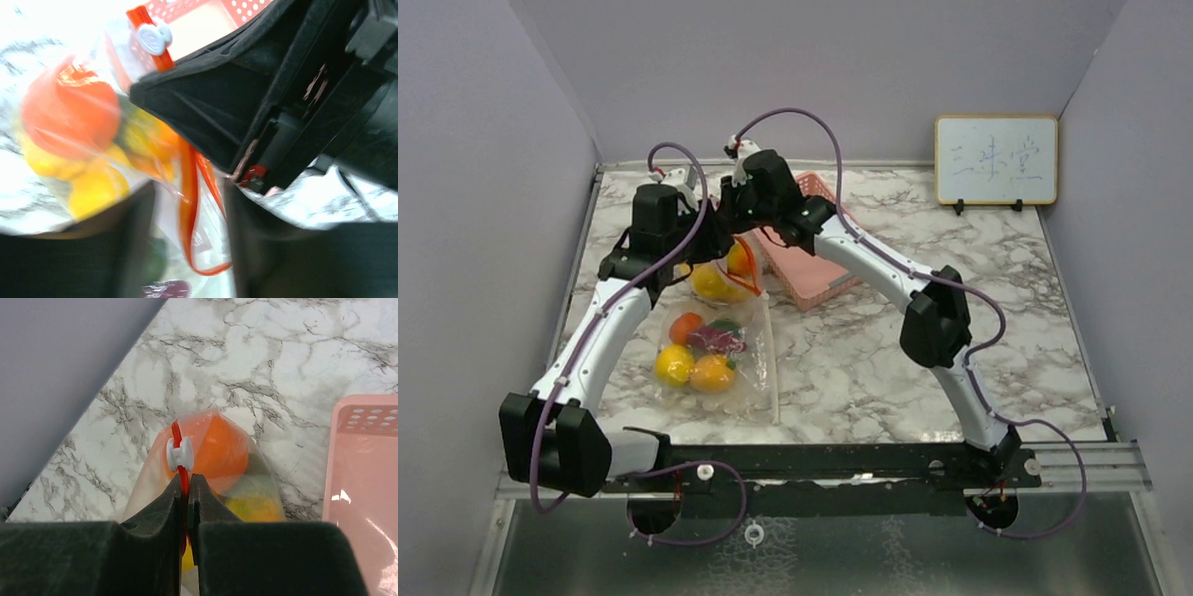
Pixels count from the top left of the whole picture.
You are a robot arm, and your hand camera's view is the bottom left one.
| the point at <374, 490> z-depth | 27.5 centimeters |
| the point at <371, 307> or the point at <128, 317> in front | the point at <371, 307> |
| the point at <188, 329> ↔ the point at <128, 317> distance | 12.8 centimeters |
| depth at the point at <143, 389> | 43.5 centimeters |
